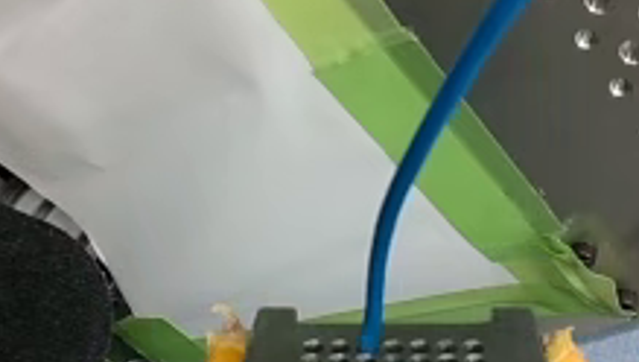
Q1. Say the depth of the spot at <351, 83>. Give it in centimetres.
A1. About 30.5 cm

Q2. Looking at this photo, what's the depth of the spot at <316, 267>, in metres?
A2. About 0.410 m

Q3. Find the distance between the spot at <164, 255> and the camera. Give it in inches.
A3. About 18.5 in

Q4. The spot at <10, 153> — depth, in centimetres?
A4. About 47.7 cm

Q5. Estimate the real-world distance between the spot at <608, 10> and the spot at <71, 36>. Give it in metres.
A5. About 0.212 m

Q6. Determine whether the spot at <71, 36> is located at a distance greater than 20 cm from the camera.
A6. Yes

